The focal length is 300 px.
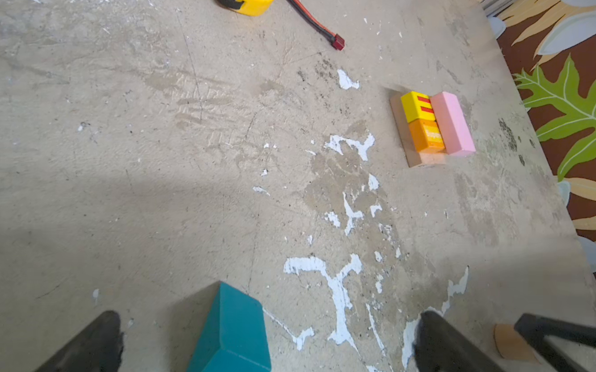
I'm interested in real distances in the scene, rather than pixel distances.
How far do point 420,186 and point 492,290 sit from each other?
0.135 m

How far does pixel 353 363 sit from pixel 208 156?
6.25 inches

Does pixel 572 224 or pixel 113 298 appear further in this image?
pixel 572 224

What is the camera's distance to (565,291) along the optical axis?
48.4 cm

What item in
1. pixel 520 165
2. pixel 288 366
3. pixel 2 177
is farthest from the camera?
pixel 520 165

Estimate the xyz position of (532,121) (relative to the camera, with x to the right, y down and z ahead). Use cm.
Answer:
(51.2, -13.7, 70.9)

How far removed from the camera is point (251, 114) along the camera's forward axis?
0.214m

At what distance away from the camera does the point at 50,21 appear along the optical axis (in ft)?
0.473

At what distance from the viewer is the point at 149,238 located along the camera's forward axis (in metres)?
0.152

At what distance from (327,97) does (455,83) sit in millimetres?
293

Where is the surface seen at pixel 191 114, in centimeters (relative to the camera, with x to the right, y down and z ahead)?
(-6.8, -4.3, 18.3)

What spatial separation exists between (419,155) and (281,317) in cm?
20.8

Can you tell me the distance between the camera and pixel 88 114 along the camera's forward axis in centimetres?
14.6

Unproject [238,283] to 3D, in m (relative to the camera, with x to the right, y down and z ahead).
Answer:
(-0.035, 0.052, 0.176)

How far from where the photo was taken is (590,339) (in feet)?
0.704

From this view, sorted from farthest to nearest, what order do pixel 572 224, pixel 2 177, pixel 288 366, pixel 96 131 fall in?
pixel 572 224 → pixel 288 366 → pixel 96 131 → pixel 2 177

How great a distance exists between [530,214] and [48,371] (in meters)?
0.578

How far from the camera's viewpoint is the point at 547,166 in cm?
62.1

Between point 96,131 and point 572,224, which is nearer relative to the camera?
point 96,131

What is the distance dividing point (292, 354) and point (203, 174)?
4.44 inches

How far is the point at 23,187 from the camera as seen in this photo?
12.3cm

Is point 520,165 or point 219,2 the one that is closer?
point 219,2

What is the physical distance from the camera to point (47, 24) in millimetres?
143
